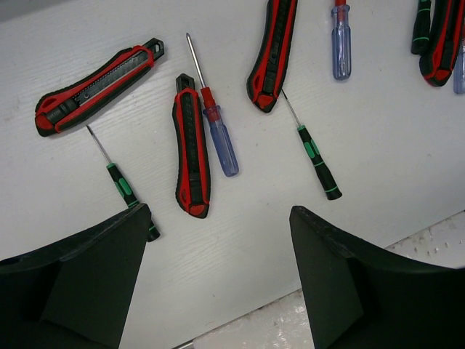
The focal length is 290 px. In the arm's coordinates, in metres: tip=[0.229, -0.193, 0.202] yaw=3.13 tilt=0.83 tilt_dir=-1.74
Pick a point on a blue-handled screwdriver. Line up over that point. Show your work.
Blue-handled screwdriver: at (221, 142)
Where the gripper would land: (199, 184)
Error right in the picture ≈ 0.024 m
Error up in the picture ≈ 0.047 m
Picture right, in the arm's axes = (cos(yaw), sin(yaw)) = (cos(3.13), sin(3.13)) = (-1.000, 0.012)
Picture up, in the arm's axes = (-sin(yaw), cos(yaw)) = (-0.012, -1.000)
Move = error right · picture right + error up · picture up = 0.024 · (-1.000, 0.012) + 0.047 · (-0.012, -1.000) = (-0.025, -0.047) m
Goal = tip + move = (0.229, -0.193) + (-0.025, -0.047) = (0.204, -0.240) m
Distance to move = √((-0.025)² + (-0.047)²) = 0.053 m
Lined up before moving (within 0.02 m)? 0.053 ≥ 0.02, so no
